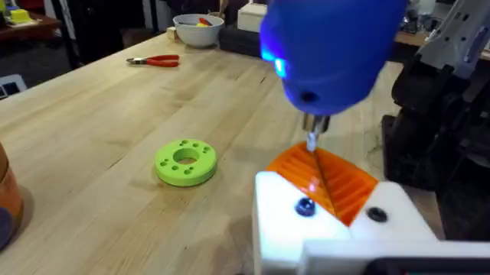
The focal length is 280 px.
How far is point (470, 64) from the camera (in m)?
0.37
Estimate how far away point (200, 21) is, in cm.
87.9
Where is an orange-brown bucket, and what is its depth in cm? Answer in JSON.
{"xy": [11, 201], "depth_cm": 29.1}
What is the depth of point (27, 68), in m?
2.70
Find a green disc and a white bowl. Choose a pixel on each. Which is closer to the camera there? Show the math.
Green disc: at (186, 156), depth ≈ 42.2 cm
White bowl: at (197, 37), depth ≈ 81.2 cm
Compare the depths: 42.2 < 81.2
Closer to the camera: green disc
